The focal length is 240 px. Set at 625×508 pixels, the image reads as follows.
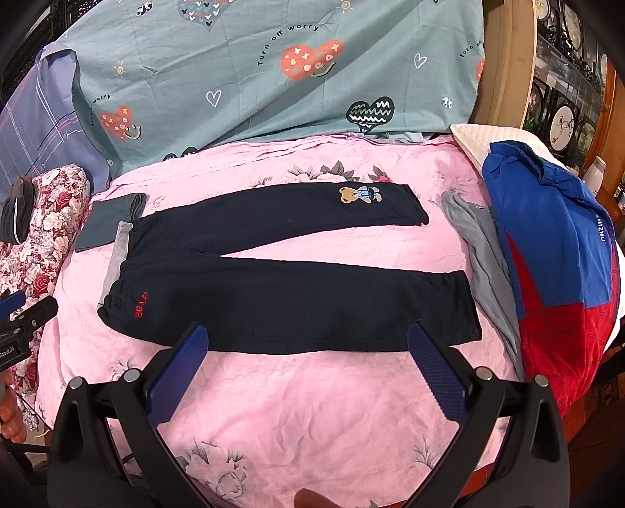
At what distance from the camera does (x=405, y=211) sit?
0.443m

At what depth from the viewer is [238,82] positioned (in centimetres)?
47.7

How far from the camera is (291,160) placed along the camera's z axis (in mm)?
562

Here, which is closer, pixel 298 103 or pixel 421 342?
pixel 421 342

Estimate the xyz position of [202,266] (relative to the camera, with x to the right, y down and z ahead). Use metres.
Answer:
(-0.181, 0.016, 0.388)

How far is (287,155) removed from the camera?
0.572 meters

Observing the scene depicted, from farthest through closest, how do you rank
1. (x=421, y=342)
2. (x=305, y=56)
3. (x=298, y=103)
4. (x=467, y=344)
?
(x=298, y=103) > (x=305, y=56) > (x=467, y=344) > (x=421, y=342)

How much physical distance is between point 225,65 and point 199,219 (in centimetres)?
40.1

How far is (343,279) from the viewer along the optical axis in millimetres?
363

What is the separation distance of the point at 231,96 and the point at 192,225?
1.185ft

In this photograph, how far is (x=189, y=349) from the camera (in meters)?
0.091

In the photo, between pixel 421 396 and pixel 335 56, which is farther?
pixel 335 56

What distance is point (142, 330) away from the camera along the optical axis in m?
0.323

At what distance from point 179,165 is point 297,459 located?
72.6cm

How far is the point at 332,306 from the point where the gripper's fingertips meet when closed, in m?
0.213

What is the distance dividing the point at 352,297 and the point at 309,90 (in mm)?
526

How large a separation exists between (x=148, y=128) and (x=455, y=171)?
0.896 m

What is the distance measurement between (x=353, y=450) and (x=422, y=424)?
3.55 inches

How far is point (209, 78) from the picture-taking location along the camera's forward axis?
45.4 centimetres

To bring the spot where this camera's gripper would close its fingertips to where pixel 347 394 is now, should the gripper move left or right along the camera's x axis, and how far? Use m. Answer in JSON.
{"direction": "right", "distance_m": 0.049}

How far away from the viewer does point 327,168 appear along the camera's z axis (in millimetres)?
542

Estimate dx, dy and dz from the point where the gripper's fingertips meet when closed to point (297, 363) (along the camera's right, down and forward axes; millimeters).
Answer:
(-15, 103, 168)

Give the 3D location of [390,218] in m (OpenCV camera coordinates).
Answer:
(0.156, -0.074, 0.435)

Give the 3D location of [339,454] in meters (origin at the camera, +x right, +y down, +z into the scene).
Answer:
(0.037, 0.233, 0.214)

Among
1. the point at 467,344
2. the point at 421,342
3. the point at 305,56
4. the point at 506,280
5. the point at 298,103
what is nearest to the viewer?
the point at 421,342

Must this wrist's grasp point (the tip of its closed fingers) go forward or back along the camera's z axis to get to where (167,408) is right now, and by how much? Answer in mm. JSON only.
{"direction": "back", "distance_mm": 65}

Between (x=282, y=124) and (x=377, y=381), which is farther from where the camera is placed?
(x=282, y=124)
